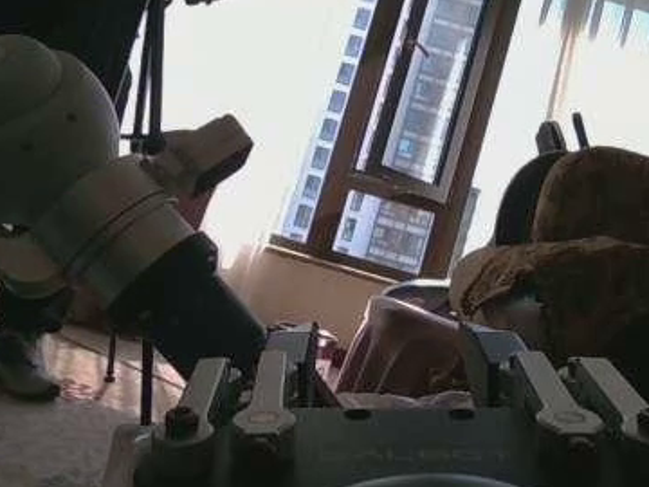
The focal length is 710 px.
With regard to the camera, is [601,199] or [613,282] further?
[601,199]

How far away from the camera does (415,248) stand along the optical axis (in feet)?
11.820

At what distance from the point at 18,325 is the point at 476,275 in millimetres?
1177

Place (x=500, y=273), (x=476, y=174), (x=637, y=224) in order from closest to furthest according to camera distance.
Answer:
(x=500, y=273)
(x=637, y=224)
(x=476, y=174)

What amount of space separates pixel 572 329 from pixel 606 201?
69.3 centimetres

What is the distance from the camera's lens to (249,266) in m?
3.547

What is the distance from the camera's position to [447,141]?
140.98 inches

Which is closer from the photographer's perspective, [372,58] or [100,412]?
[100,412]

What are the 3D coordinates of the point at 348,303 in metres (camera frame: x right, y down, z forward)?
(0.125, 0.294, 3.545)

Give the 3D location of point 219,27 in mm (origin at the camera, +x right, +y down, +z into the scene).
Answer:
(-537, -1103, 3554)

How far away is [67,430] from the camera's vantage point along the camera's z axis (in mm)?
1604

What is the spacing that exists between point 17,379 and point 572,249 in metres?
1.373

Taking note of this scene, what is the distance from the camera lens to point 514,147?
3555 millimetres

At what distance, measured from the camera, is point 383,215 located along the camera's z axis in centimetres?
361.1

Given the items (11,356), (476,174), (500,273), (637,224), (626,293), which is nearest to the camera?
(626,293)

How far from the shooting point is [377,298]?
2.113 meters

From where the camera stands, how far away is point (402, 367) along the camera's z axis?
6.275ft

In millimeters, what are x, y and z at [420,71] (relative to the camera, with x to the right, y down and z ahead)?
(502, -897, 3594)

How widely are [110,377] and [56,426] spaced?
484 mm

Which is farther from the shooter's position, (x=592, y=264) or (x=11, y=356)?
(x=11, y=356)

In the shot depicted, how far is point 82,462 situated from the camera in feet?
4.767

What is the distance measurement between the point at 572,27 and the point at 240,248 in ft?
6.529

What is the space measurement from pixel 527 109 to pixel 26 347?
8.561 ft
